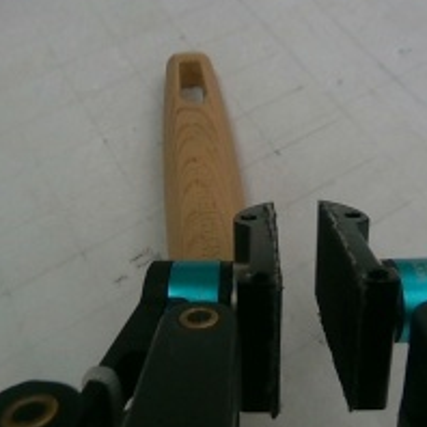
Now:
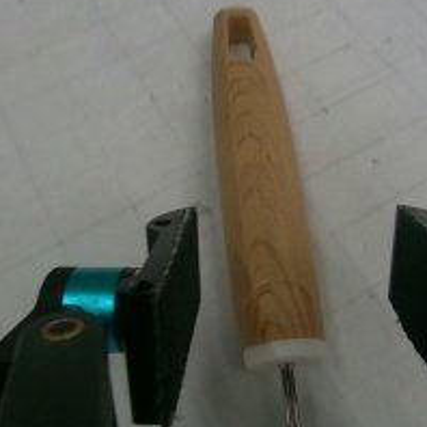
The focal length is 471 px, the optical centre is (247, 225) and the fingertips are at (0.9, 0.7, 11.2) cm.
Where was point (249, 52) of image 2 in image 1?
[201, 96]
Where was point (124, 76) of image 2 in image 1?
[77, 120]
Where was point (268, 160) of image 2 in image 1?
[214, 207]
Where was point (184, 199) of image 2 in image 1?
[133, 245]
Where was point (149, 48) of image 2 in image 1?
[104, 92]
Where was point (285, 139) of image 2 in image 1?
[233, 183]
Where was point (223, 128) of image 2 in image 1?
[170, 174]
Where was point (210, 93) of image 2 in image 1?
[161, 138]
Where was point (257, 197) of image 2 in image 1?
[201, 245]
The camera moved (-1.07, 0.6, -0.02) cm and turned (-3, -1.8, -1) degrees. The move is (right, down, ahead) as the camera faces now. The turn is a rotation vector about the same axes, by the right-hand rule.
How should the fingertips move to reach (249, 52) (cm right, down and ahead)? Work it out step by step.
In image 1: (201, 96)
Lens distortion: small
With the camera's turn undone = (201, 96) rotated by (3, 1.8, 1) degrees = (218, 69)
Shift in x = 218 - 249 = -31 px
Pixels from centre = 218 - 247 = -29 px
Depth = (focal length * move right - pixels from centre * move ahead) / shift = (471 * (-1.07) - (-29) * (-0.02)) / (-31) = (-503.97 - 0.58) / (-31) = -504.55 / (-31) = 16.3 cm
Right of the camera = (x - centre x) * depth / focal length = (249 - 247) * 16.3 / 471 = 0.1 cm
Down from the camera = (y - centre y) * depth / focal length = (52 - 225) * 16.3 / 471 = -6.0 cm
Offset = (right, down, depth) - fingertips = (0.1, -6.0, 16.3) - (0.9, 0.7, 11.2) = (-0.8, -6.7, 5.1) cm
If I closed now, would that point be between the fingertips? no
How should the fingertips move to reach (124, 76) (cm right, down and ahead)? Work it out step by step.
In image 1: (77, 120)
Lens distortion: small
With the camera's turn undone = (77, 120) rotated by (3, 1.8, 1) degrees = (93, 92)
Shift in x = 93 - 124 = -31 px
Pixels from centre = 93 - 247 = -154 px
Depth = (focal length * move right - pixels from centre * move ahead) / shift = (471 * (-1.07) - (-154) * (-0.02)) / (-31) = (-503.97 - 3.08) / (-31) = -507.05 / (-31) = 16.4 cm
Right of the camera = (x - centre x) * depth / focal length = (124 - 247) * 16.4 / 471 = -4.3 cm
Down from the camera = (y - centre y) * depth / focal length = (76 - 225) * 16.4 / 471 = -5.2 cm
Offset = (right, down, depth) - fingertips = (-4.3, -5.2, 16.4) - (0.9, 0.7, 11.2) = (-5.2, -5.9, 5.2) cm
If I closed now, would that point be between the fingertips? no
